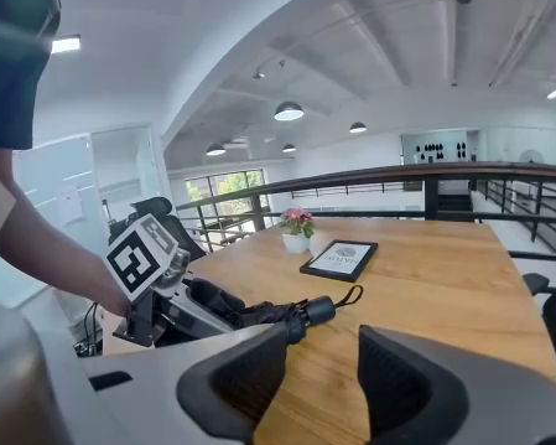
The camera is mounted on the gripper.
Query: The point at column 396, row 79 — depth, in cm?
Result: I'd estimate 357 centimeters.
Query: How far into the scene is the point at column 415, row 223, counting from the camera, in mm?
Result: Around 605 millimeters.
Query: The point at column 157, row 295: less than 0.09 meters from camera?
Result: No.
